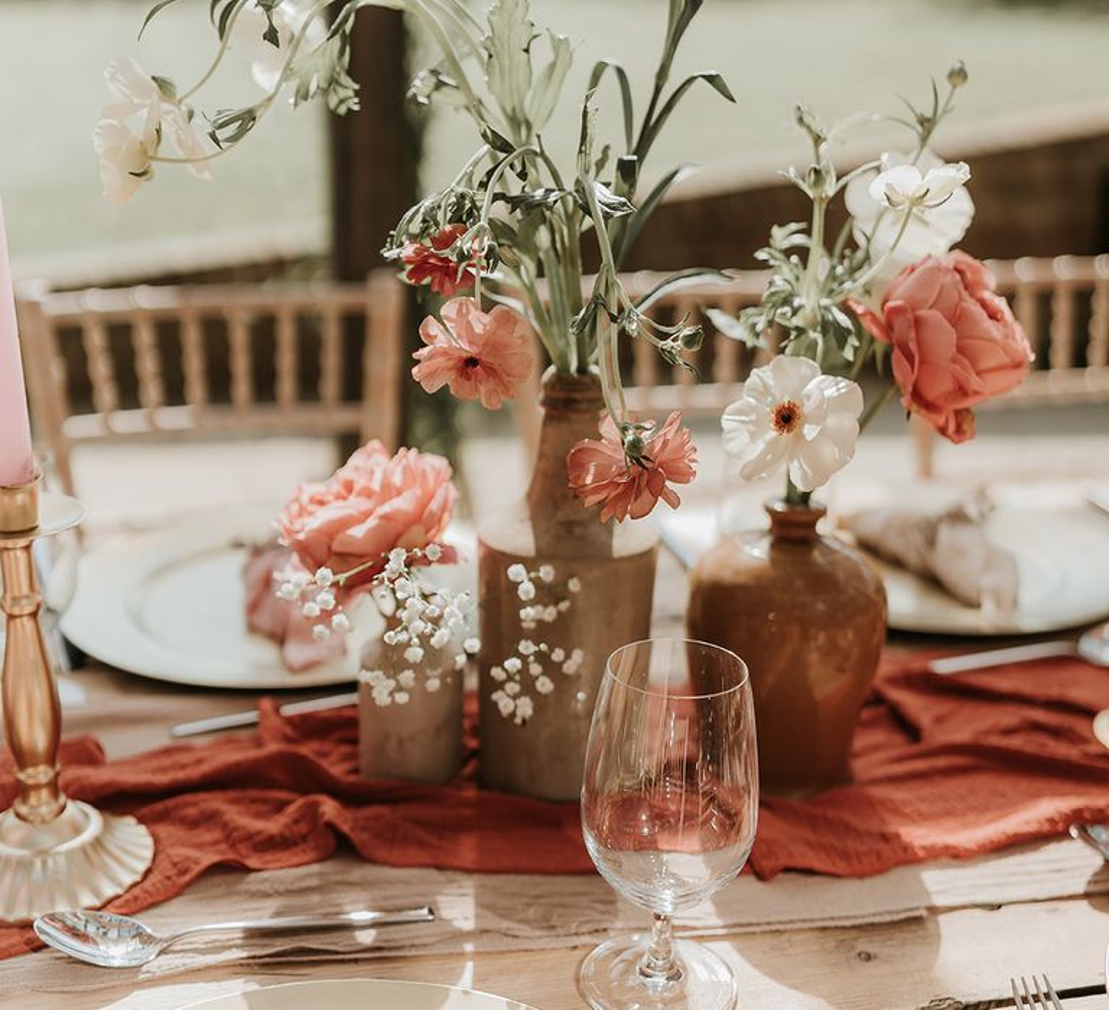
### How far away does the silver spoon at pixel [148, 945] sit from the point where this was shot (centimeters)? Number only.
97.0

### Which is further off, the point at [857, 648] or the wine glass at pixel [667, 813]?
point at [857, 648]

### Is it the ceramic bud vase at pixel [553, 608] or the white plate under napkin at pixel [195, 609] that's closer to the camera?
ceramic bud vase

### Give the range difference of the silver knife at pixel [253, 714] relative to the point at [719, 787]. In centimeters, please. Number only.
28.7

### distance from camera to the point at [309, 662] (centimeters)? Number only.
123.8

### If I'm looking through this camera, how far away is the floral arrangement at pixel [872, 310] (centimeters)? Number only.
106.4

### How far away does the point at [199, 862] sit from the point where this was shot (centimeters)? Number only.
103.9

